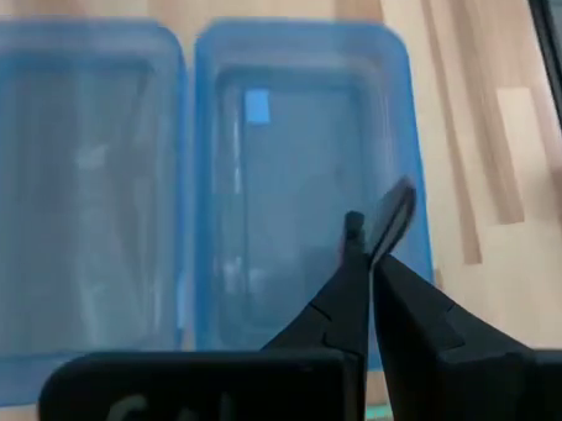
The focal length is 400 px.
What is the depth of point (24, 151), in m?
0.243
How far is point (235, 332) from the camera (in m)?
0.244
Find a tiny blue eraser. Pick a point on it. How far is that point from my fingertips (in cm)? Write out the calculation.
Where the fingertips would meet: at (368, 272), depth ≈ 11.0 cm
Tiny blue eraser: at (257, 95), depth ≈ 27.8 cm
Ahead = object depth − fingertip depth = 27.8 − 11.0 = 16.8 cm
Right of the fingertips ≈ -6.2 cm
Down from the fingertips ≈ -9.3 cm
Total distance = √(ahead² + right² + down²) = √(16.8² + (-6.2)² + (-9.3)²) = 20.2 cm
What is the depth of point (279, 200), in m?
0.268
